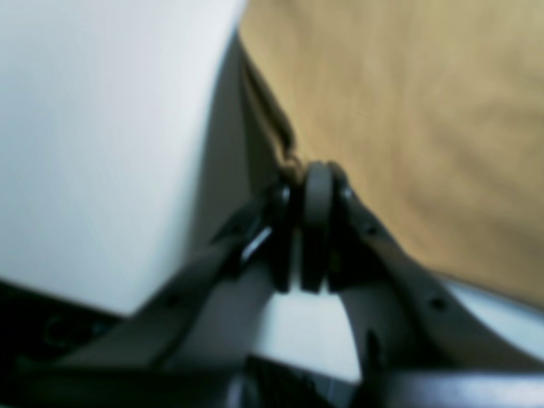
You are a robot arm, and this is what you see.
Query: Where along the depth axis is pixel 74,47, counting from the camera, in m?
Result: 0.125 m.
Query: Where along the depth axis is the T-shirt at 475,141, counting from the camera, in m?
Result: 0.176 m.
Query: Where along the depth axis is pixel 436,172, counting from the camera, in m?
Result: 0.160 m.
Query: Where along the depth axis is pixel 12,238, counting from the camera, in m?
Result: 0.110 m.
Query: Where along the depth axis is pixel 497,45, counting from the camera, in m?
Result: 0.208 m.
